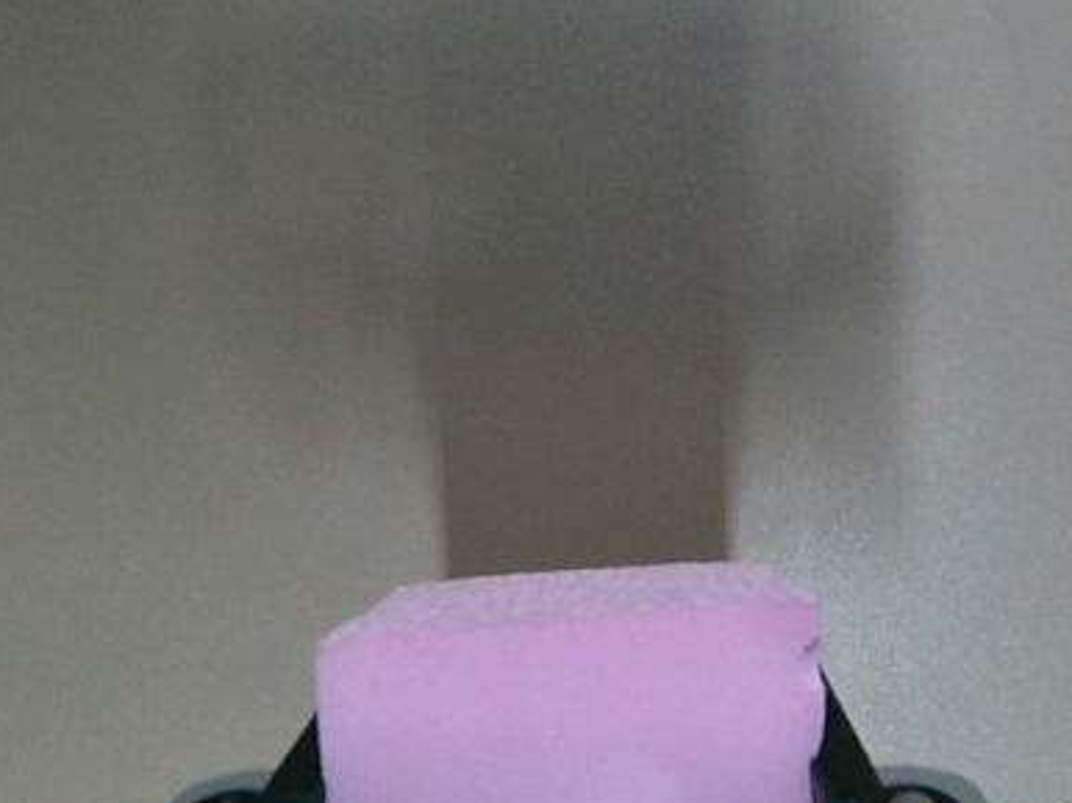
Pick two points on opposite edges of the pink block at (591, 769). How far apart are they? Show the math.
Real size ~ 5.4 cm
Endpoints: (326, 769), (806, 769)
Apparent size = 806 - 326 = 480 px
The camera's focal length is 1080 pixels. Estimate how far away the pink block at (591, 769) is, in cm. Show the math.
Distance from the camera = focal length * real size / apparent size = 1080 * 5.4 / 480 = 12.2 cm
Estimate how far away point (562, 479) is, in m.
0.230
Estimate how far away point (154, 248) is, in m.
0.231
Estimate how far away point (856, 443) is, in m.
0.227
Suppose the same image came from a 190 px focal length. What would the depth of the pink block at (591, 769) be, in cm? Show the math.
Distance from the camera = focal length * real size / apparent size = 190 * 5.4 / 480 = 2.1 cm
